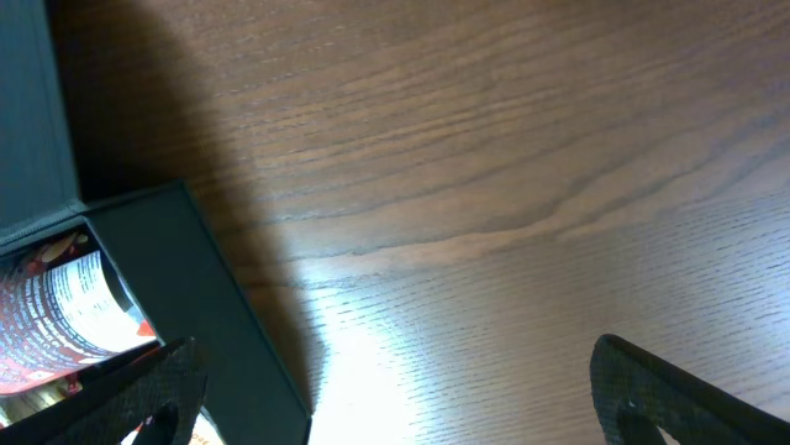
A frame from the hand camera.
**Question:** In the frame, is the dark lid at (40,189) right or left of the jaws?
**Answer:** Left.

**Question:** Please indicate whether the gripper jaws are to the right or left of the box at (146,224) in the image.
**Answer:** Right.

